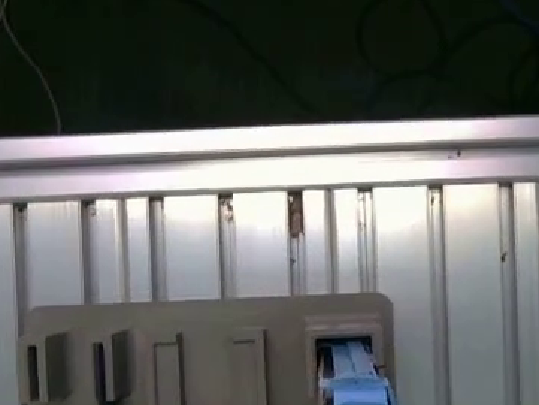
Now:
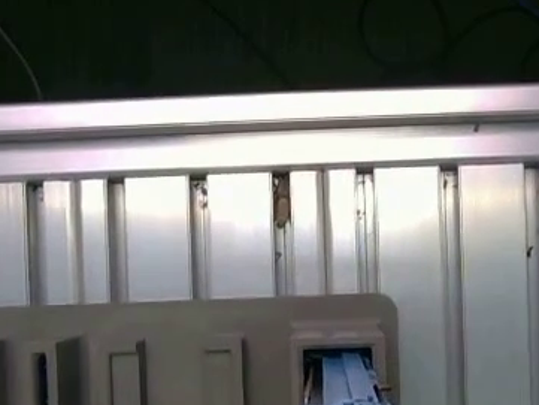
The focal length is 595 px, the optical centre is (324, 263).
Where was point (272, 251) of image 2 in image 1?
[287, 258]
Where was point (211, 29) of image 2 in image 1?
[217, 39]
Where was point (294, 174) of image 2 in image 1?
[306, 192]
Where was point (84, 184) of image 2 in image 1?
[129, 202]
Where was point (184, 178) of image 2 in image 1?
[213, 196]
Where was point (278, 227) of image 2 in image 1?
[292, 237]
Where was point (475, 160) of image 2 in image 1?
[457, 181]
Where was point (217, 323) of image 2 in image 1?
[242, 318]
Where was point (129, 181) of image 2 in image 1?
[167, 199]
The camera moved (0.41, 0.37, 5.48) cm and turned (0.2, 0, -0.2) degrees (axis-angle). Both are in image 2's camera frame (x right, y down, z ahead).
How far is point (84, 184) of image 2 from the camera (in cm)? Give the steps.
Match in image 1: (129, 202)
Lens distortion: small
With the camera's turn undone = (129, 202) rotated by (-0.2, 0, 0.2) degrees = (129, 203)
Parallax in x = 129 - 84 = 45 px
Pixels from centre = 129 - 324 = -195 px
Depth = (focal length · move right - pixels from centre · move ahead) / parallax = (595 · 0.41 - (-195) · 5.48) / 45 = (243.95 - (-1068.6)) / 45 = 1312.55 / 45 = 29.2 cm
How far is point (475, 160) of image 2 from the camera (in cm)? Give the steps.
Match in image 1: (457, 181)
Lens distortion: small
With the camera's turn undone = (457, 181) rotated by (-0.2, 0, 0.2) degrees = (457, 184)
Parallax in y = 184 - 160 = 24 px
Pixels from centre = 184 - 263 = -79 px
Depth = (focal length · move down - pixels from centre · move ahead) / parallax = (595 · 0.37 - (-79) · 5.48) / 24 = (220.15 - (-432.92)) / 24 = 653.07 / 24 = 27.2 cm
